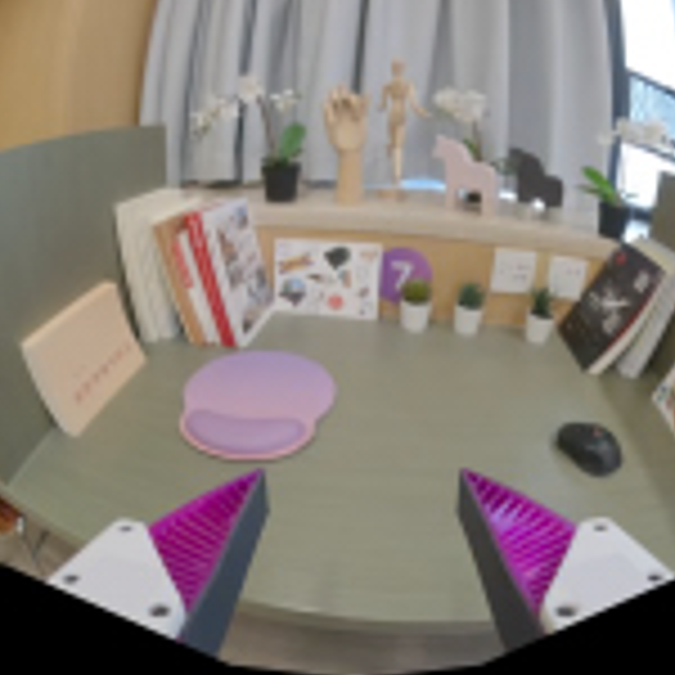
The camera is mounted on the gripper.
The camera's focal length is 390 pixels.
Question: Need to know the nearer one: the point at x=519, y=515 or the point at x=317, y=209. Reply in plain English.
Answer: That would be the point at x=519, y=515.

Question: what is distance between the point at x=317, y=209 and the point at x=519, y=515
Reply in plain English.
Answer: I'd say 69.6 cm.

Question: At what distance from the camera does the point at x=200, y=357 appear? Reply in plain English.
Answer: About 66.1 cm.

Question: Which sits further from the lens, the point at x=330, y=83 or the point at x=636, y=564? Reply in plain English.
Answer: That would be the point at x=330, y=83.

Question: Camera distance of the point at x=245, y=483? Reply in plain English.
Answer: The point at x=245, y=483 sits about 14.2 cm away.

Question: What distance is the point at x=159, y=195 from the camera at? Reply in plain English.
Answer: About 68.9 cm.

